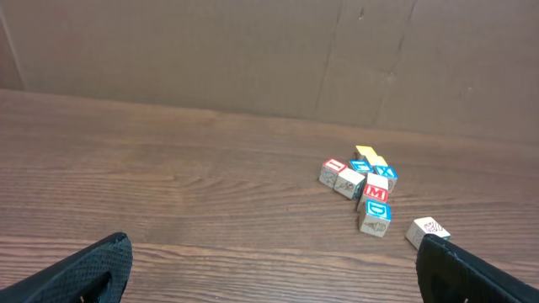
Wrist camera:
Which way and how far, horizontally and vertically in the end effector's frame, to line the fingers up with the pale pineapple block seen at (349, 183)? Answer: Right: 11.1 cm and down: 13.8 cm.
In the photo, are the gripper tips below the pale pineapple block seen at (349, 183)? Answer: Yes.
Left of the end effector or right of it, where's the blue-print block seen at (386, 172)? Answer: Right.
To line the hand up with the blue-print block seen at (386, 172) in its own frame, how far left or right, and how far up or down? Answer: Right: 17.6 cm and down: 13.8 cm.
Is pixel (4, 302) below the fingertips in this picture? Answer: Yes.
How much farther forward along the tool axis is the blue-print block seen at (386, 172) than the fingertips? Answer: 29.0 cm.
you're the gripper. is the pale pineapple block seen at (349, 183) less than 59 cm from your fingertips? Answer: Yes.
